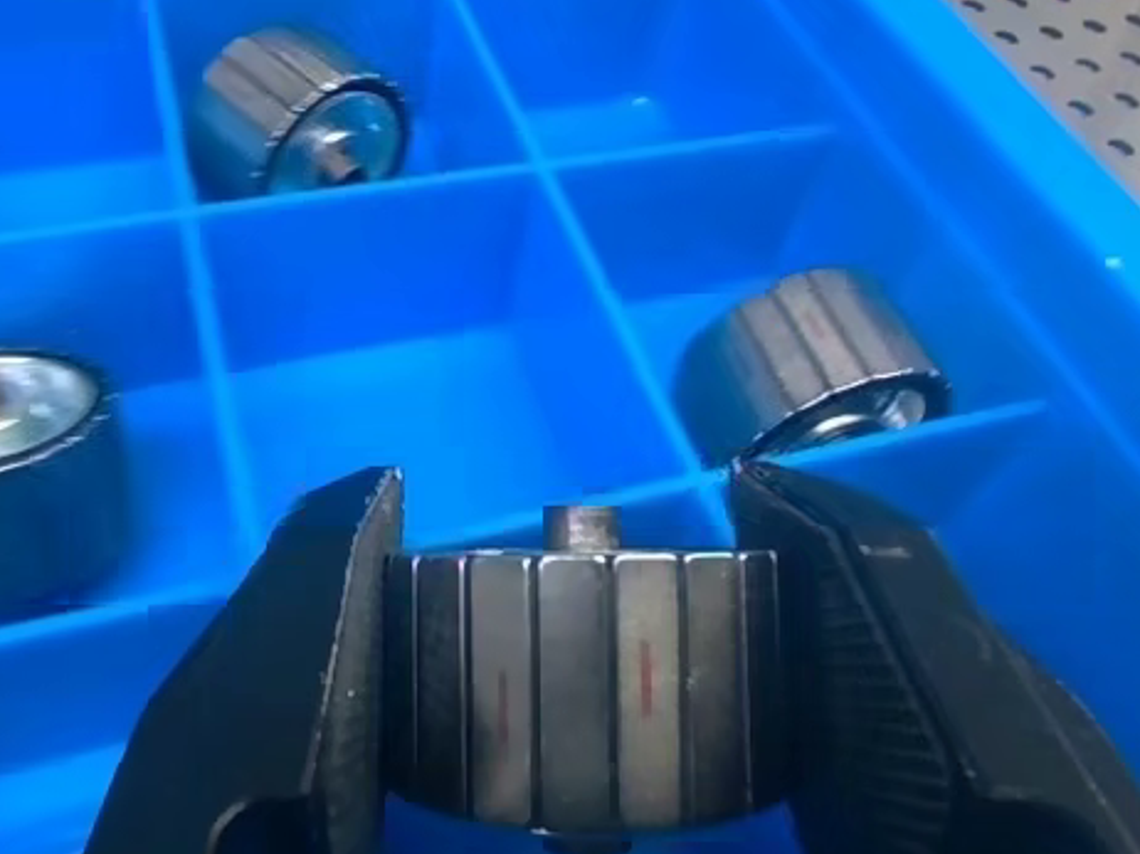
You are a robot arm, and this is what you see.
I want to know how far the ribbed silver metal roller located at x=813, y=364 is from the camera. Around 13.0 cm.
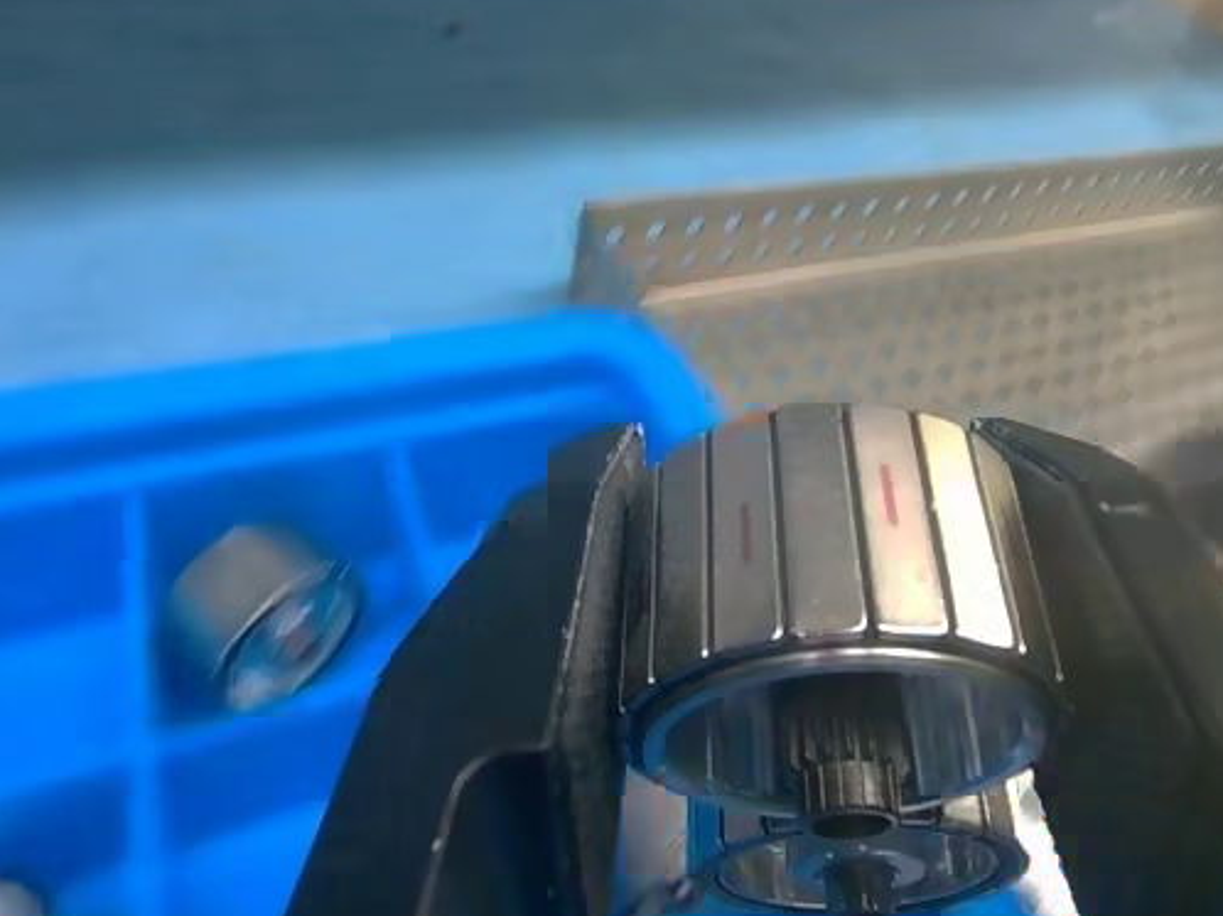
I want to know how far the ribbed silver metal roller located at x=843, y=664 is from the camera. Around 6.6 cm.
